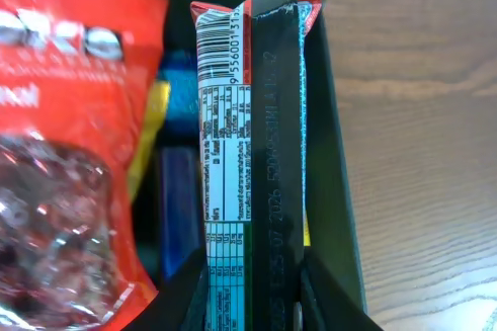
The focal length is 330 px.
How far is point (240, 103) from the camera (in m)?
0.08
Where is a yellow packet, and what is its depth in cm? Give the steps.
Location: (160, 91)
Opposite edges: (132, 199), (163, 81)
Size in the image = √((163 - 132)² + (199 - 81)²) = 122 px
Physical size ≈ 6.0 cm
Distance = focal length · physical size / size in the image = 330 · 6.0 / 122 = 16.2 cm
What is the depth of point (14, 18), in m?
0.12
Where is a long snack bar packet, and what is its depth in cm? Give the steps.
Location: (250, 35)
Opposite edges: (201, 159), (304, 157)
Size in the image = √((304 - 201)² + (159 - 157)²) = 103 px
Physical size ≈ 2.5 cm
Distance = focal length · physical size / size in the image = 330 · 2.5 / 103 = 8.0 cm
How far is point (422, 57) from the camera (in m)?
0.29
